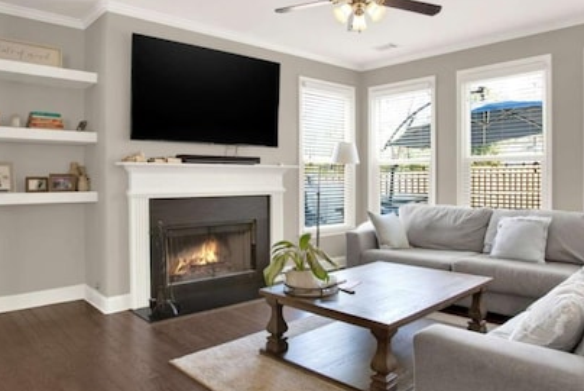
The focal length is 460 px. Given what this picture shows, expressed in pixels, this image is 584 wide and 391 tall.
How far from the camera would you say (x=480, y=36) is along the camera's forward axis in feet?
15.6

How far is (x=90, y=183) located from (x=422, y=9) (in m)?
3.23

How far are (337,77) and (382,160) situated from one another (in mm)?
1219

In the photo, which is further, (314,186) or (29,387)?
(314,186)

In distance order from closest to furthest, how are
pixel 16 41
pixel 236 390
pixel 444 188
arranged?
pixel 236 390 < pixel 16 41 < pixel 444 188

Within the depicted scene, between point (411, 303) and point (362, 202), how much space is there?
347 centimetres

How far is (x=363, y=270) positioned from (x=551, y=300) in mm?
1947

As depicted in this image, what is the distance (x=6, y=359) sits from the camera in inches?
120

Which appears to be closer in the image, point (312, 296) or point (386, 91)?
point (312, 296)

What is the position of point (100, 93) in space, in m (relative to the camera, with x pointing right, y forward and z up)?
(-1.69, 4.06, 0.91)

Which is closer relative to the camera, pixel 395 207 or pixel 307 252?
pixel 307 252

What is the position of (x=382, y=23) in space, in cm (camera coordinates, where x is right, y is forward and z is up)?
(89, 438, 168)

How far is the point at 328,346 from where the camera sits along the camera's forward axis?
10.2 ft

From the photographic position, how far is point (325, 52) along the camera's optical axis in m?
5.43

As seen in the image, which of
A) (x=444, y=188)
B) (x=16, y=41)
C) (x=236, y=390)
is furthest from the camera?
(x=444, y=188)

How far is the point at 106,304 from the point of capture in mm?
4038

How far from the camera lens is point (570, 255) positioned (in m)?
3.80

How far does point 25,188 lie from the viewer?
13.4 ft

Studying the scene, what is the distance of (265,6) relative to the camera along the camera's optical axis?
397 centimetres

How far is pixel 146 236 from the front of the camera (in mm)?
4173

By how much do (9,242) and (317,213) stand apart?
3.18m

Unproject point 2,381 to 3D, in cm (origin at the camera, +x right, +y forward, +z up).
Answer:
(-166, 273, -106)

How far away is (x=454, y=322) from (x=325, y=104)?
313 cm
